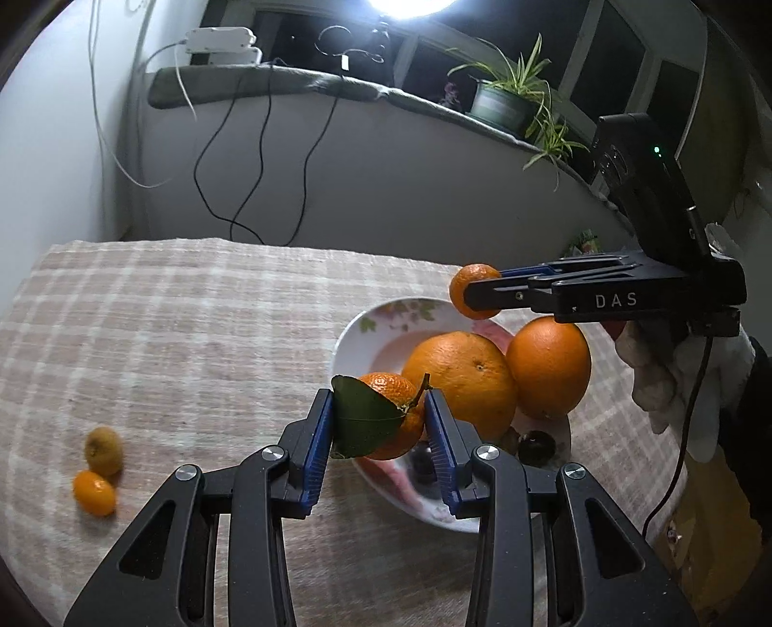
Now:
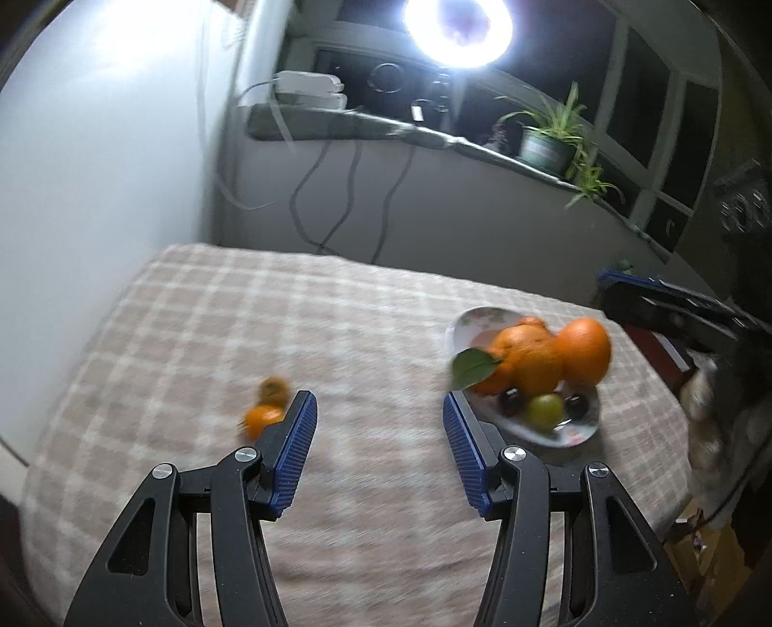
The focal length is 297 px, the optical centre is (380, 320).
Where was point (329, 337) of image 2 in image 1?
[184, 356]
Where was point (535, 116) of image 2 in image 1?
[492, 70]
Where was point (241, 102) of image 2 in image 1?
[146, 70]
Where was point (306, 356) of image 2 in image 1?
[149, 389]
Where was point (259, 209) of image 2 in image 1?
[165, 186]
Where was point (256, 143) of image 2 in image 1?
[159, 112]
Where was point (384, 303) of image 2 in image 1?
[268, 297]
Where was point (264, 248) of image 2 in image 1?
[174, 229]
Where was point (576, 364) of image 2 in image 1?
[539, 388]
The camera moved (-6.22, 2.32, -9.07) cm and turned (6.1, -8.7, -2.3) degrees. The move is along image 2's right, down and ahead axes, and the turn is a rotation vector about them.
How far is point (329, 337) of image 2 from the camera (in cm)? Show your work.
Match in image 1: (184, 356)
Lens distortion: too large to triangulate
Estimated depth ≈ 27.4 cm
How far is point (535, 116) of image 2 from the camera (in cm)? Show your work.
Match in image 1: (492, 70)
Lens distortion: too large to triangulate
Estimated depth ≈ 57.4 cm
